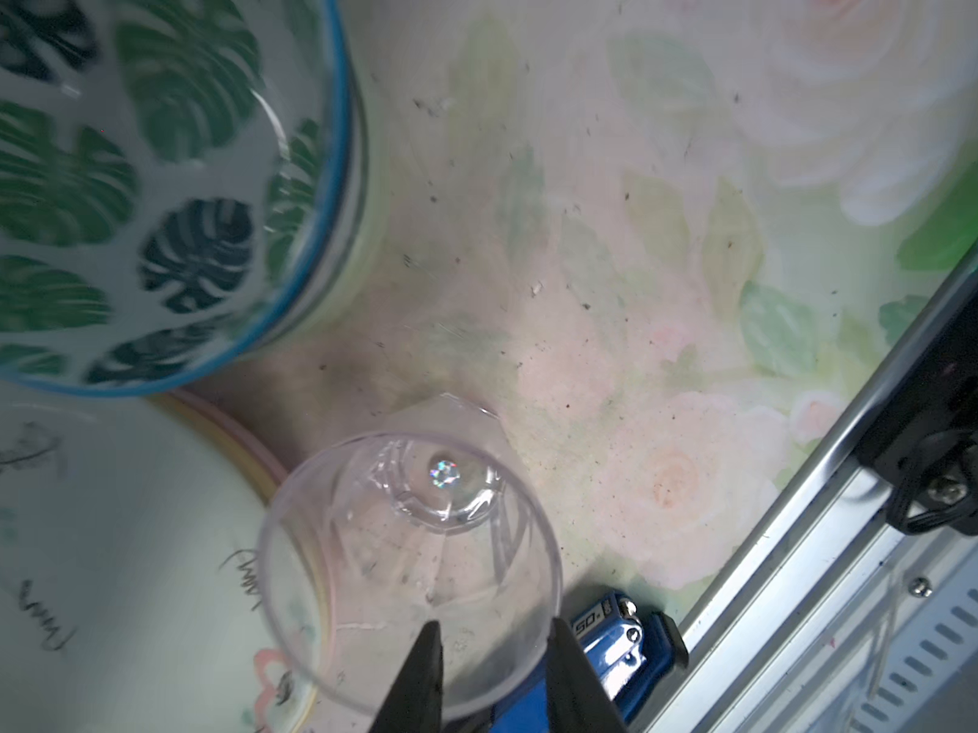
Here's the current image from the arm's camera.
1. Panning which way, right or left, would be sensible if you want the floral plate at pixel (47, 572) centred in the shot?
left
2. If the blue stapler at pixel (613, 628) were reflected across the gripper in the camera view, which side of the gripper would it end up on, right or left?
left
